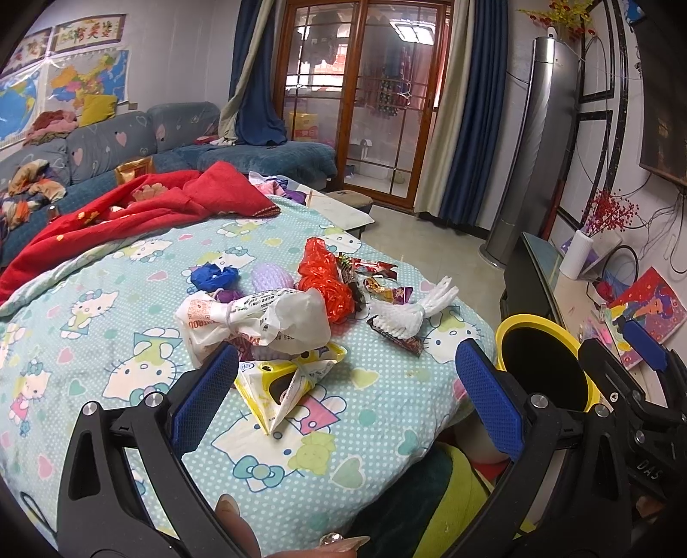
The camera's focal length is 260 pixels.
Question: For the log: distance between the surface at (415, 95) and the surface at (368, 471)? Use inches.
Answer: 101.0 inches.

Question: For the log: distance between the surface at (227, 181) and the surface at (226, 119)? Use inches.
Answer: 84.4 inches.

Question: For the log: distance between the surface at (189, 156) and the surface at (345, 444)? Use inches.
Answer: 94.8 inches.

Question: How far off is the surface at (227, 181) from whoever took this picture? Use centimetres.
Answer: 52.1 centimetres.

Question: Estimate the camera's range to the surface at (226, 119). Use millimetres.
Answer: 2027 millimetres.

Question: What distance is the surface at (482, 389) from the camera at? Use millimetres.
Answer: 81 millimetres.

